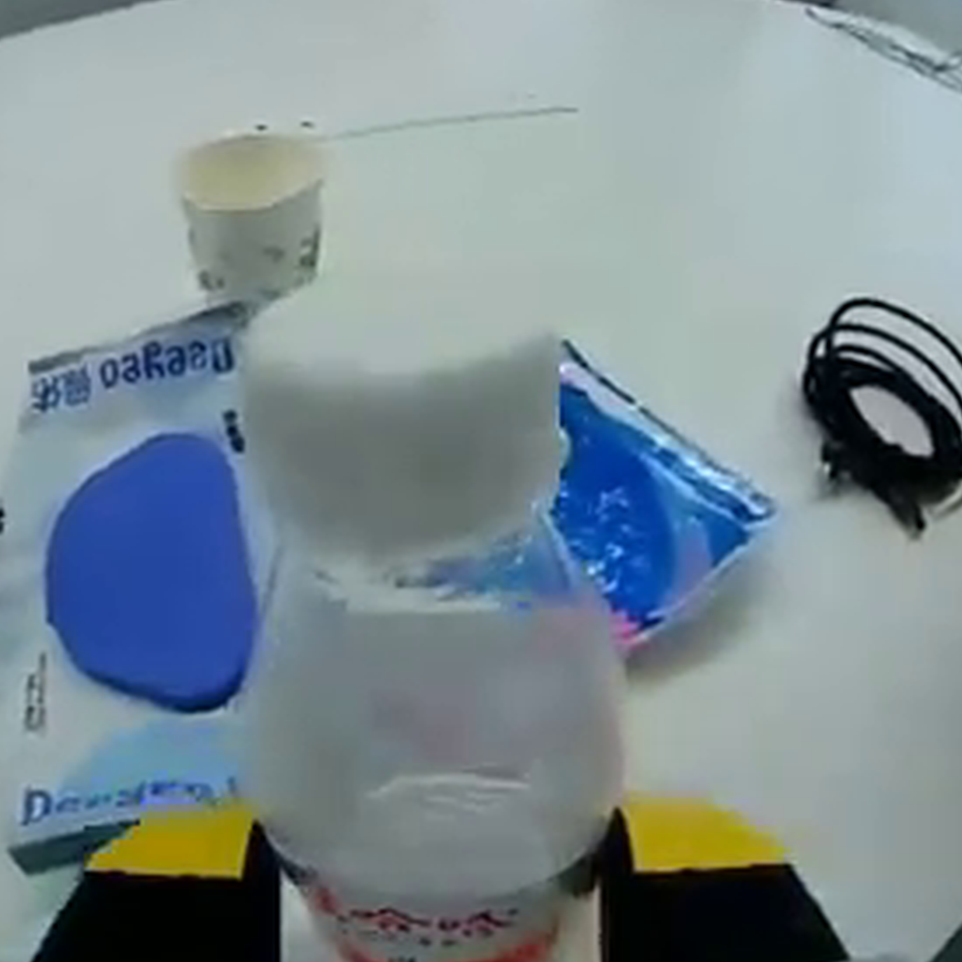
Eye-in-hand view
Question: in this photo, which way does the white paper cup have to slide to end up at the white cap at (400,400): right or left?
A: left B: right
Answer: B

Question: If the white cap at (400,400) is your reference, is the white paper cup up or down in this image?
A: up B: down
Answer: A

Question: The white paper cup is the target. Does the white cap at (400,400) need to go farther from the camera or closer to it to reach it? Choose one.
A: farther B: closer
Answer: A

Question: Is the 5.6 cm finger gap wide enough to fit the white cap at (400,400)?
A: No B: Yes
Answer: B

